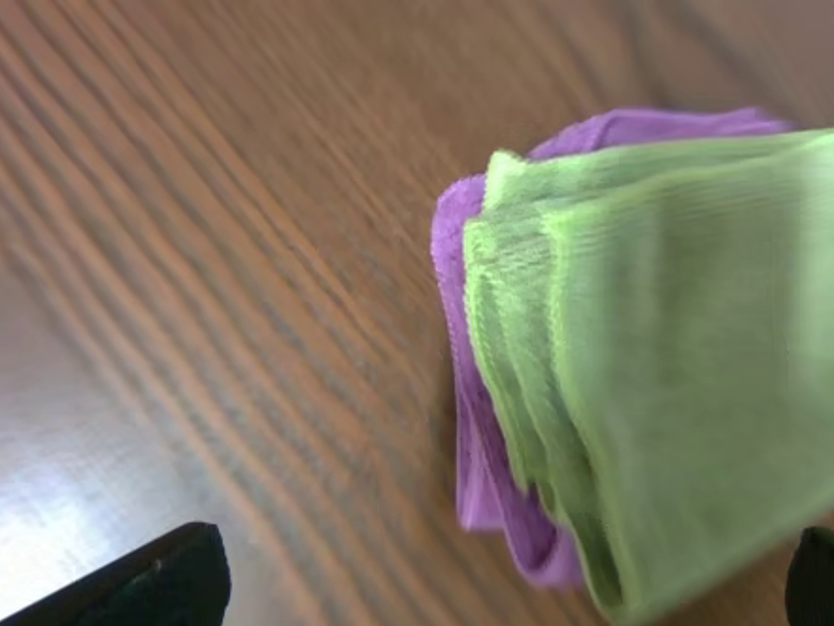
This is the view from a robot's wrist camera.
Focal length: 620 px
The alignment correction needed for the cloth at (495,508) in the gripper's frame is 0.2 cm to the left and 6.6 cm down.
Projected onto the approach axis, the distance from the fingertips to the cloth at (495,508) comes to 8.7 cm.
